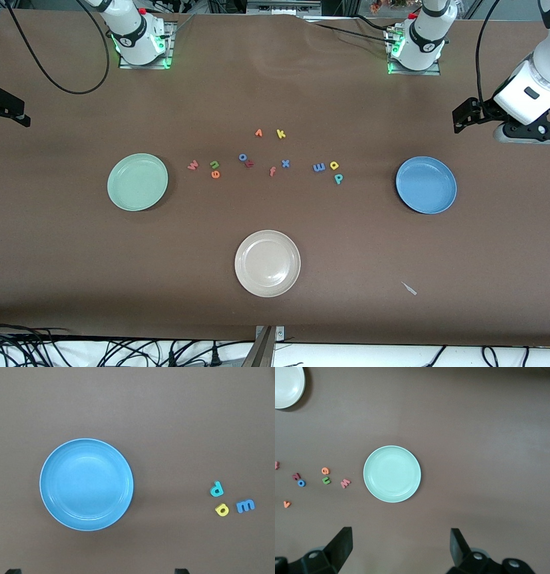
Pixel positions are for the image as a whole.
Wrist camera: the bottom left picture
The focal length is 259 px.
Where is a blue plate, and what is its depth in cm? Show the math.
Location: (87, 484)
Edge pixels: (39, 484), (134, 484)
Span in the image = 134 - 39 = 95 px
Physical span ≈ 19.9 cm
Distance = focal length * physical span / span in the image = 259 * 19.9 / 95 = 54.3 cm
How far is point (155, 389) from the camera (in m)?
0.537
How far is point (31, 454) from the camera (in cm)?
55.9
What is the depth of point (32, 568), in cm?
59.6
